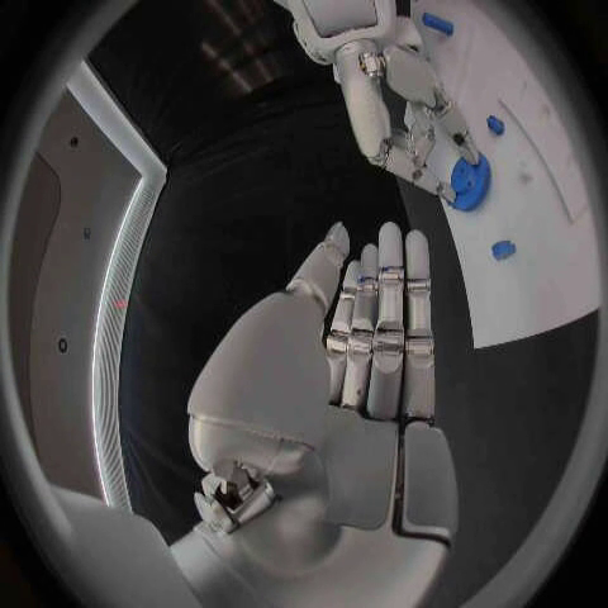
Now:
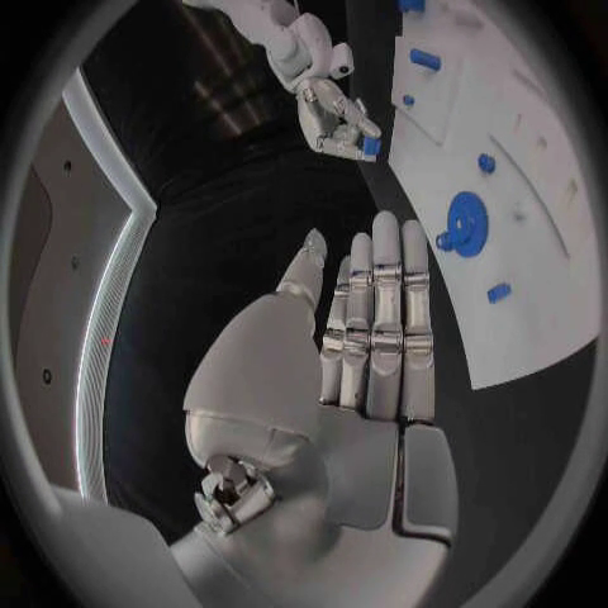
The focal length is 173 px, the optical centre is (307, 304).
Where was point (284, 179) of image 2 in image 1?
[296, 136]
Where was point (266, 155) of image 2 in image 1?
[278, 113]
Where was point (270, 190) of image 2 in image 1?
[282, 148]
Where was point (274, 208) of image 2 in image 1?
[286, 165]
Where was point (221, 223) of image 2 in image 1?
[232, 181]
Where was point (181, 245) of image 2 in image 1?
[192, 205]
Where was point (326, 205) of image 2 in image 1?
[339, 164]
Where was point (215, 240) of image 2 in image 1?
[227, 198]
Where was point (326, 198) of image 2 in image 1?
[339, 156]
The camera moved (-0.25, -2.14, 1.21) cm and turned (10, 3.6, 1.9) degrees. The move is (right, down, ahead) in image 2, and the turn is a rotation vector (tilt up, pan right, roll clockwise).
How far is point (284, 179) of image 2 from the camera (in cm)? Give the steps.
In image 1: (296, 136)
Lens distortion: too large to triangulate
Depth by eye ≈ 103.2 cm
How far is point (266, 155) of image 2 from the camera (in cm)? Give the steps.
In image 1: (278, 113)
Lens distortion: too large to triangulate
Depth by eye ≈ 119.8 cm
